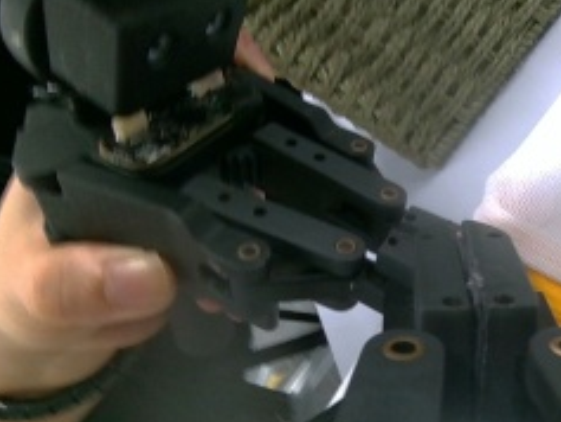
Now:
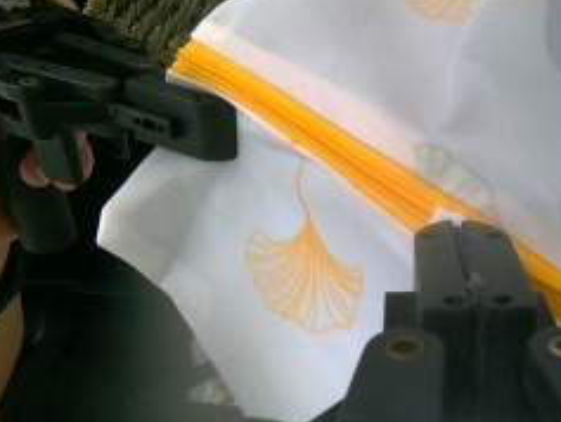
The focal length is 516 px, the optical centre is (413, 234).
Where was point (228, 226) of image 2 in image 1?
hidden
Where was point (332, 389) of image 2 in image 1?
out of view
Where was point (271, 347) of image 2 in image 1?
out of view
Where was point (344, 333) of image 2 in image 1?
out of view
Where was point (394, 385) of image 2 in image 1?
on the gripper
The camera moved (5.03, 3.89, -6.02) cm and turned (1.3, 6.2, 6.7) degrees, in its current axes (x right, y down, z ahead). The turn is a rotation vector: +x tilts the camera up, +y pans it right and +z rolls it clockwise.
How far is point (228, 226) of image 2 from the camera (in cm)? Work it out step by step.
Same point in image 1: hidden, so can't triangulate
Depth ≈ 19.4 cm
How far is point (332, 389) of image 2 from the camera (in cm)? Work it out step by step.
Same point in image 1: out of view, so can't triangulate
Depth ≈ 16.5 cm
